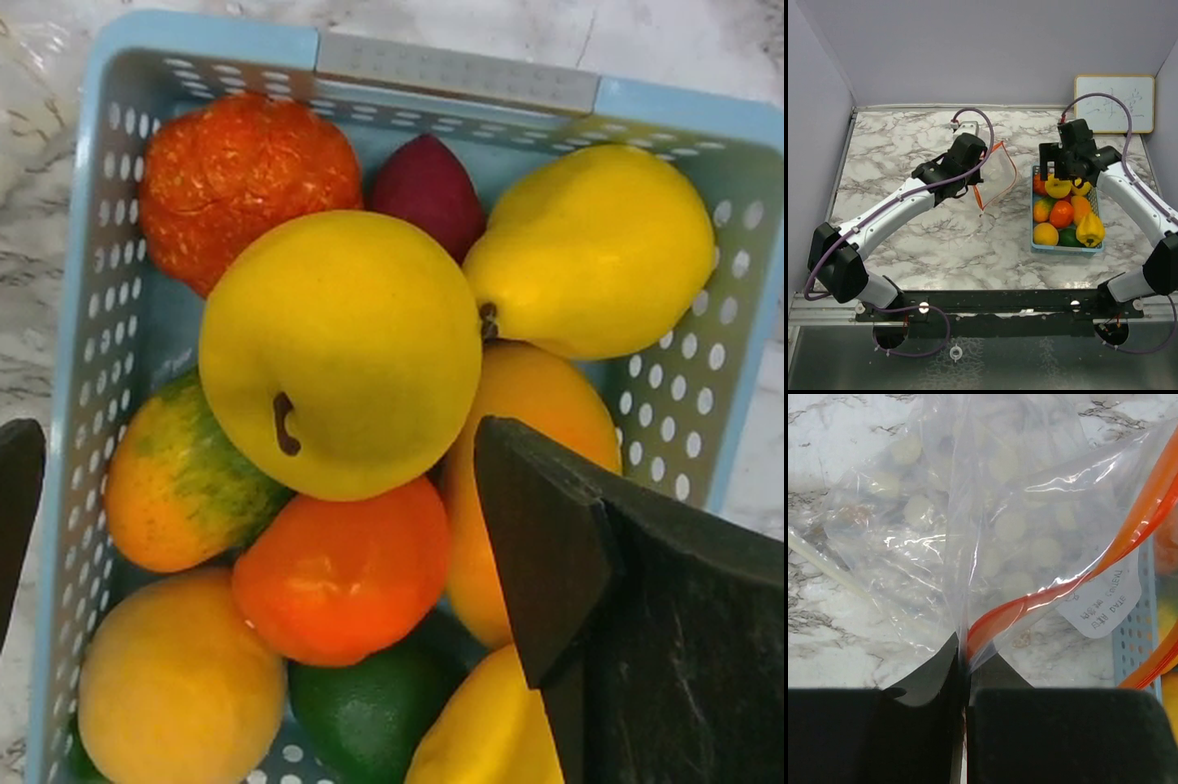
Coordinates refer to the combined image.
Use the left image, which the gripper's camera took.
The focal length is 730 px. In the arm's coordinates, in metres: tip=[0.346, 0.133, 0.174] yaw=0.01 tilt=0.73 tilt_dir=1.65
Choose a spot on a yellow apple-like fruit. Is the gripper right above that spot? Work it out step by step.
Yellow apple-like fruit: at (340, 350)
Spot straight below the gripper: (271, 386)
Gap right in the picture ≈ 0.018 m
Gap up in the picture ≈ 0.012 m
Picture right, in the arm's axes = (cos(yaw), sin(yaw)) = (cos(0.01), sin(0.01)) = (1.000, 0.010)
Picture up, in the arm's axes = (-sin(yaw), cos(yaw)) = (-0.010, 1.000)
Move = gap right × picture right + gap up × picture up = 0.018 × (1.000, 0.010) + 0.012 × (-0.010, 1.000) = (0.018, 0.012) m
Goal = tip + move = (0.346, 0.133) + (0.018, 0.012) = (0.364, 0.145) m
Length of the move = √(0.018² + 0.012²) = 0.022 m
Lined up (within 0.02 m)? 0.022 ≥ 0.02, so no
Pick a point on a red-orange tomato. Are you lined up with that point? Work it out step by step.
Red-orange tomato: at (344, 571)
Spot straight below the gripper: (271, 386)
Gap right in the picture ≈ 0.021 m
Gap up in the picture ≈ -0.066 m
Picture right, in the arm's axes = (cos(yaw), sin(yaw)) = (cos(0.01), sin(0.01)) = (1.000, 0.010)
Picture up, in the arm's axes = (-sin(yaw), cos(yaw)) = (-0.010, 1.000)
Move = gap right × picture right + gap up × picture up = 0.021 × (1.000, 0.010) + (-0.066) × (-0.010, 1.000) = (0.022, -0.066) m
Goal = tip + move = (0.346, 0.133) + (0.022, -0.066) = (0.368, 0.067) m
Length of the move = √(0.022² + (-0.066)²) = 0.070 m
Lined up (within 0.02 m)? 0.070 ≥ 0.02, so no
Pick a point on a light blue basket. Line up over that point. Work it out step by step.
Light blue basket: at (89, 329)
Spot straight below the gripper: (271, 386)
Gap right in the picture ≈ -0.060 m
Gap up in the picture ≈ 0.009 m
Picture right, in the arm's axes = (cos(yaw), sin(yaw)) = (cos(0.01), sin(0.01)) = (1.000, 0.010)
Picture up, in the arm's axes = (-sin(yaw), cos(yaw)) = (-0.010, 1.000)
Move = gap right × picture right + gap up × picture up = -0.060 × (1.000, 0.010) + 0.009 × (-0.010, 1.000) = (-0.060, 0.008) m
Goal = tip + move = (0.346, 0.133) + (-0.060, 0.008) = (0.286, 0.141) m
Length of the move = √((-0.060)² + 0.008²) = 0.061 m
Already lined up (within 0.02 m)? 0.061 ≥ 0.02, so no
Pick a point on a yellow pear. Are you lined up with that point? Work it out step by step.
Yellow pear: at (595, 249)
Spot straight below the gripper: (271, 386)
Gap right in the picture ≈ 0.093 m
Gap up in the picture ≈ 0.035 m
Picture right, in the arm's axes = (cos(yaw), sin(yaw)) = (cos(0.01), sin(0.01)) = (1.000, 0.010)
Picture up, in the arm's axes = (-sin(yaw), cos(yaw)) = (-0.010, 1.000)
Move = gap right × picture right + gap up × picture up = 0.093 × (1.000, 0.010) + 0.035 × (-0.010, 1.000) = (0.093, 0.036) m
Goal = tip + move = (0.346, 0.133) + (0.093, 0.036) = (0.439, 0.169) m
Length of the move = √(0.093² + 0.036²) = 0.100 m
Lined up (within 0.02 m)? 0.100 ≥ 0.02, so no
